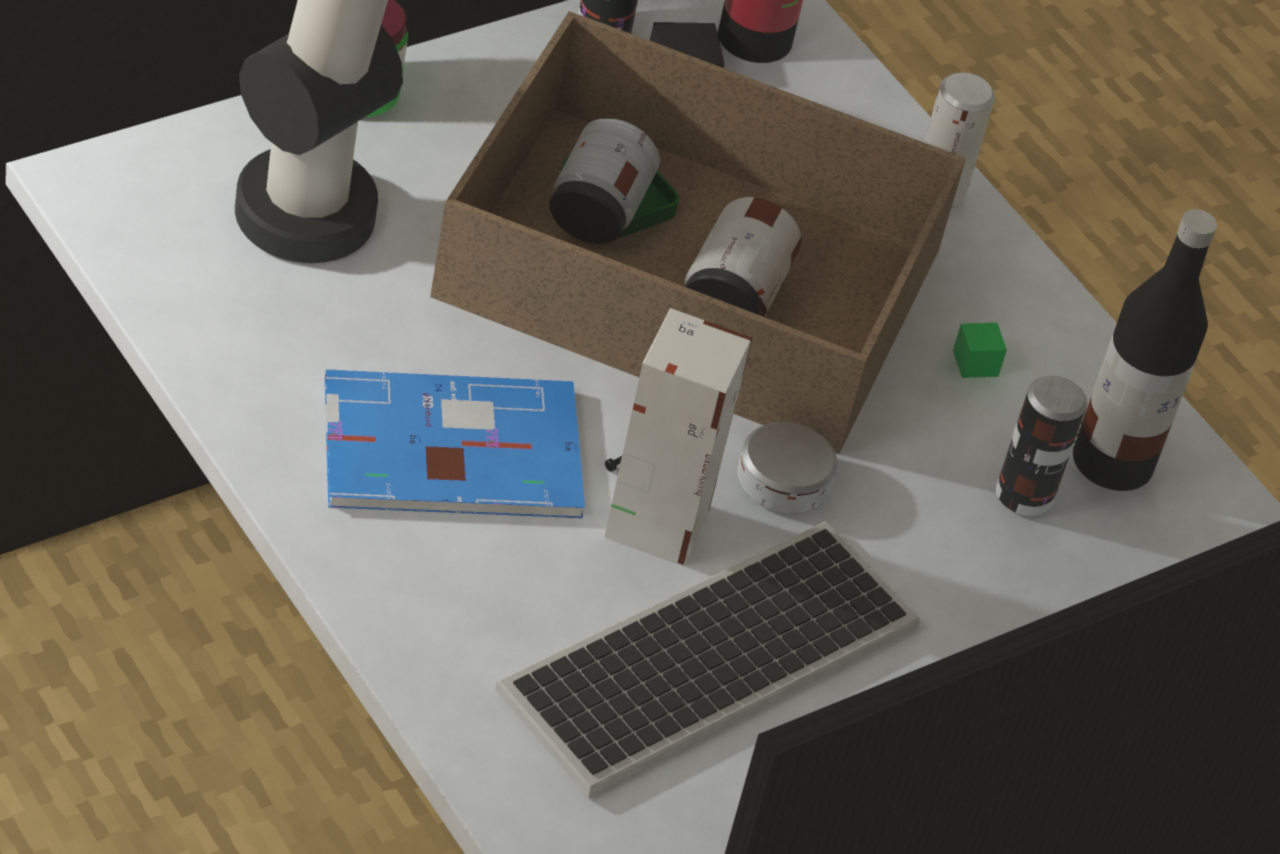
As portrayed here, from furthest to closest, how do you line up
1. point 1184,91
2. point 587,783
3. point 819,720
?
1. point 1184,91
2. point 587,783
3. point 819,720

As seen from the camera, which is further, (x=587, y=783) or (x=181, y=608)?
(x=181, y=608)

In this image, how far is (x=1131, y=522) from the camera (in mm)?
3310

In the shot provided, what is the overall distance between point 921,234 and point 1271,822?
0.650m

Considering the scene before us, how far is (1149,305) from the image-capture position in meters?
3.196

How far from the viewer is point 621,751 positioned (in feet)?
9.909

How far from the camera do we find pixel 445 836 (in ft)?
13.248

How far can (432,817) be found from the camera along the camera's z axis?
4.053 m

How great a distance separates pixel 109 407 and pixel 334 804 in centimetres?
51.4

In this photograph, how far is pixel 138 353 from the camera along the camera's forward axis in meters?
3.267

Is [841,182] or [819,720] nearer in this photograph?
[819,720]

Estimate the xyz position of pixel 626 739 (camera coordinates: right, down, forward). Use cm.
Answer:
(-1.1, 25.6, 303.0)

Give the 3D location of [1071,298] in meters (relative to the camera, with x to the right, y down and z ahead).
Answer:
(0.408, -0.121, 3.499)

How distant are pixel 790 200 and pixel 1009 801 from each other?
37.76 inches

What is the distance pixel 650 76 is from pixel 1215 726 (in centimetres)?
97.3

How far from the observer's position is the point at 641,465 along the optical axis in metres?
3.126

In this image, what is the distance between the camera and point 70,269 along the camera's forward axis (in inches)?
131.81
